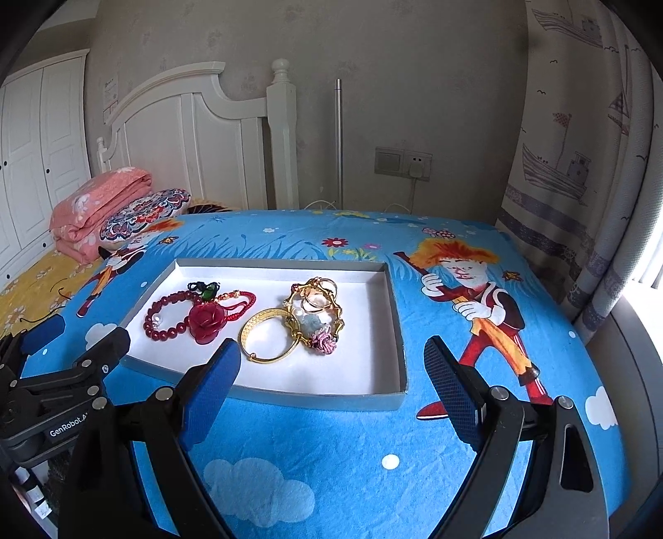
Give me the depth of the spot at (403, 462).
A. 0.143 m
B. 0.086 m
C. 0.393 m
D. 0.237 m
A.
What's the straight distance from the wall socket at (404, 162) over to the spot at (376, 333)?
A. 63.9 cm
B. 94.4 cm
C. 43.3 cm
A.
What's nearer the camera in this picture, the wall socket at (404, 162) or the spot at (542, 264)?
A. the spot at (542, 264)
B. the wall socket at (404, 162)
A.
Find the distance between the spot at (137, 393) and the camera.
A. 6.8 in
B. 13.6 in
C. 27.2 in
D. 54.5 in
A.
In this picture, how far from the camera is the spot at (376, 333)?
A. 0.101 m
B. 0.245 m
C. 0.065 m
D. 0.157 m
B.
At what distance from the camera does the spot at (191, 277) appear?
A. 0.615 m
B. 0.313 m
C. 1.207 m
B.
